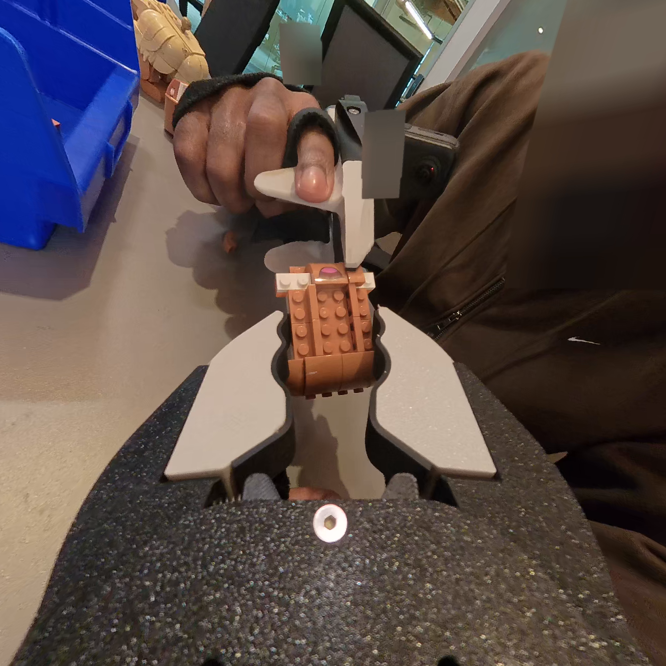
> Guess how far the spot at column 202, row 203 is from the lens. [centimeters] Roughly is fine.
27 cm
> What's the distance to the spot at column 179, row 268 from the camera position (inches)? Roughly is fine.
8 in
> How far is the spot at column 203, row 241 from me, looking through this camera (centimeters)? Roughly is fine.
24 cm
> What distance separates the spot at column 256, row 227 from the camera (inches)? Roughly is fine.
12 in
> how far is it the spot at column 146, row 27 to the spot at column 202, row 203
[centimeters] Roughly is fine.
21 cm
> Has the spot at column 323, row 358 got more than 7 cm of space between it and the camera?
yep
